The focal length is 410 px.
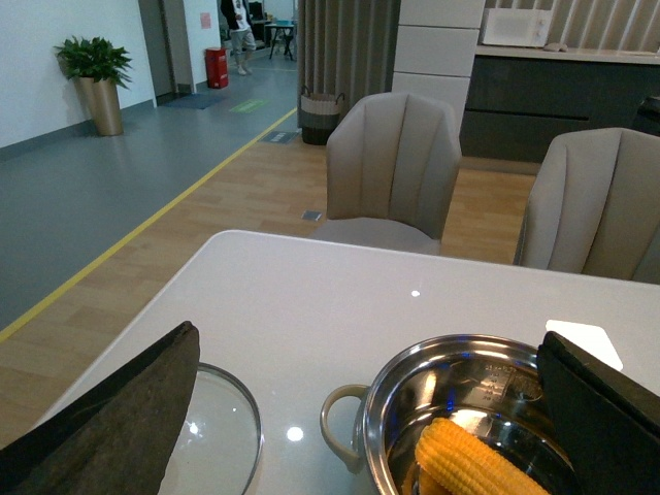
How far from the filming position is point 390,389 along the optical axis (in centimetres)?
36.7

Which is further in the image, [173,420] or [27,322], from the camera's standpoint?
[27,322]

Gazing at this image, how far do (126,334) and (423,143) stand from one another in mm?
1150

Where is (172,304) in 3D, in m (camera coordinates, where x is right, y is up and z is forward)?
(-0.257, -0.085, 0.677)

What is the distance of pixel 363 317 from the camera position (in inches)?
25.99

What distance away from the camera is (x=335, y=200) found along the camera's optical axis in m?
1.56

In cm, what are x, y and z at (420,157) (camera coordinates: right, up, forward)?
(32.1, 33.9, 145.1)

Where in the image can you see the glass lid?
[222, 438]

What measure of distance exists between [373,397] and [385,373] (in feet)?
0.08

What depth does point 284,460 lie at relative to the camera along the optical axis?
0.45m

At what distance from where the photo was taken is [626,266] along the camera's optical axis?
1.15 m

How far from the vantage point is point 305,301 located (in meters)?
0.69

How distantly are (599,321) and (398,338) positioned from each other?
1.106ft

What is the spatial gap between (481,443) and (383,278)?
43.1 cm

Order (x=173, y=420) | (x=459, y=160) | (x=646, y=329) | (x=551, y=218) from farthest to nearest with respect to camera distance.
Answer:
1. (x=459, y=160)
2. (x=551, y=218)
3. (x=646, y=329)
4. (x=173, y=420)

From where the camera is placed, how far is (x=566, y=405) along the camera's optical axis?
0.292 ft

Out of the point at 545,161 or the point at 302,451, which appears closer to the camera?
the point at 302,451

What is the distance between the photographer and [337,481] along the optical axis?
0.43 metres
